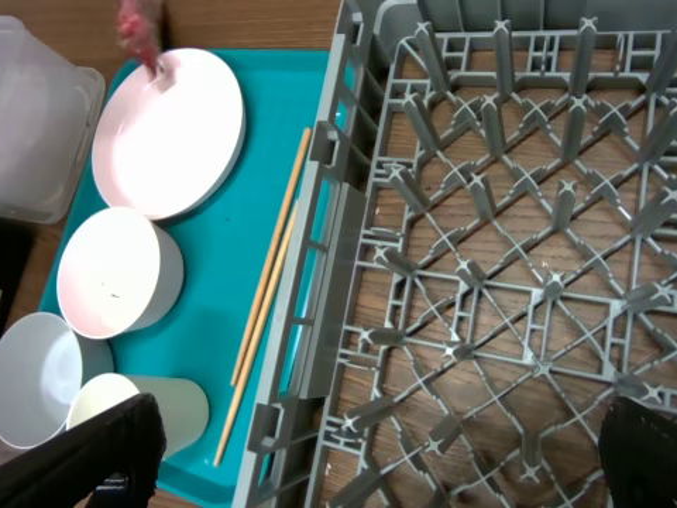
(1) Can you measure the spot at pixel [222, 191] to the spot at pixel [346, 343] in mm? Number only.
Solution: 201
(2) The spot at pixel [346, 343] is how far from the camera in mm? Number only.
Solution: 369
(3) Compute the depth of the spot at pixel [222, 191] in camera coordinates. Report lengths in mm. Number only.
Solution: 459
(4) Say whether the spot at pixel [224, 415] is located less than 930 millimetres from the camera that shot this.
Solution: yes
(5) Does the spot at pixel [251, 298] fall at a range of less than 300 millimetres from the camera?
Solution: no
(6) Work out how far the spot at pixel [209, 240] is from the spot at pixel [251, 298]. Report lengths in mm. Number only.
Solution: 77
